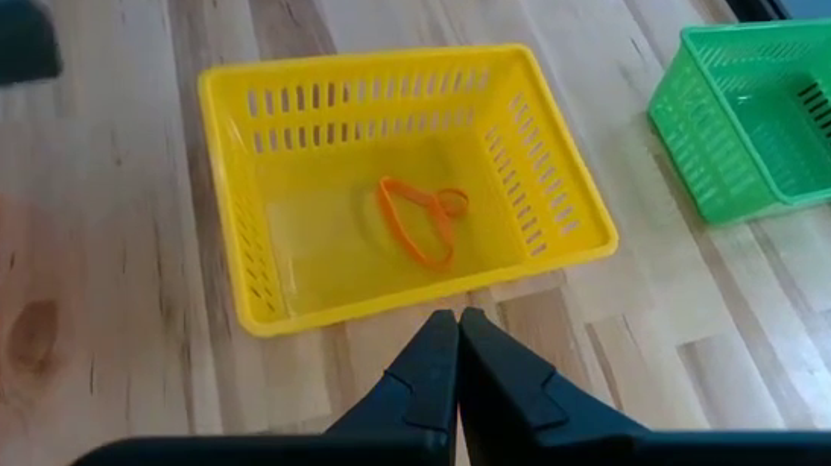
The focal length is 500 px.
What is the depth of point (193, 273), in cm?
22.0
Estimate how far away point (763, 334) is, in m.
0.271
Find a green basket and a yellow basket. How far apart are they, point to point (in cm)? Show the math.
Green basket: at (772, 103), depth ≈ 34.2 cm
Yellow basket: at (433, 117), depth ≈ 25.7 cm
Difference in the image plane ≈ 24.2 cm
Depth difference = 34.2 − 25.7 = 8.5 cm
Total distance = √(difference in the image plane² + depth difference²) = √(24.2² + 8.5²) = 25.6 cm
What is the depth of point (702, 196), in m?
0.287
